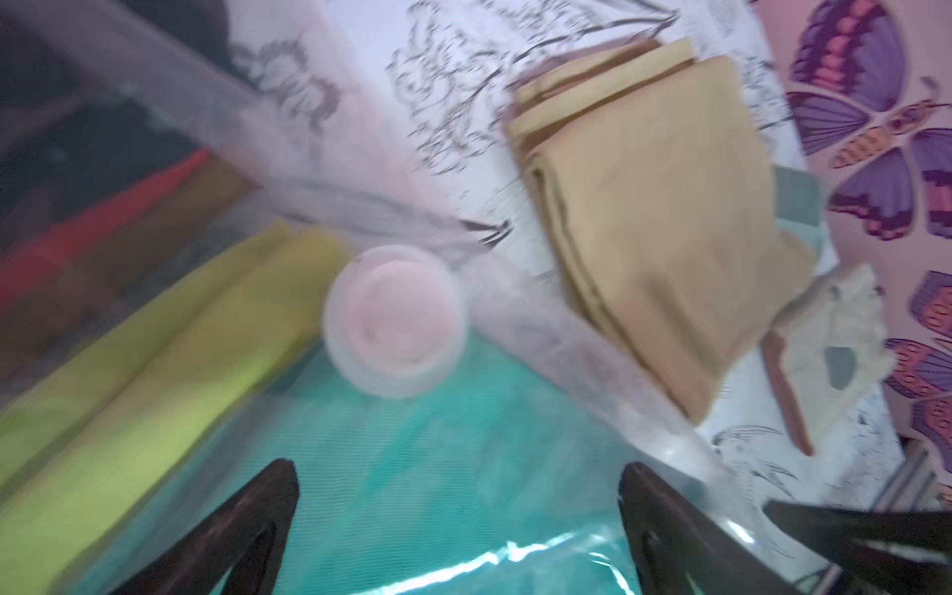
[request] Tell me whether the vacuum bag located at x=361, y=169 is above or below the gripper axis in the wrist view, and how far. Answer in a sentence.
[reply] Move 5.4 cm up.
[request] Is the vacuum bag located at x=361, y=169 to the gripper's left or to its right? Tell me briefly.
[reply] Left for the vacuum bag located at x=361, y=169.
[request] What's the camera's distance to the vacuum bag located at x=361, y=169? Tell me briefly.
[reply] Looks like 23.1 cm.
